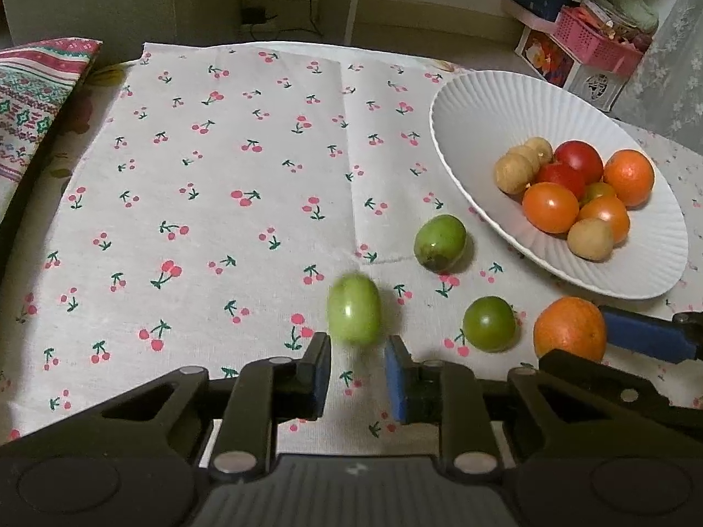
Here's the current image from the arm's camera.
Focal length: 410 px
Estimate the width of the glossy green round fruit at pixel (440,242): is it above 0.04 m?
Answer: No
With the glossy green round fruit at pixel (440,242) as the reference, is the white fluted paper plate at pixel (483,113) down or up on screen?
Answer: Up
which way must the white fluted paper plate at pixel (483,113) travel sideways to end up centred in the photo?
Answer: Left
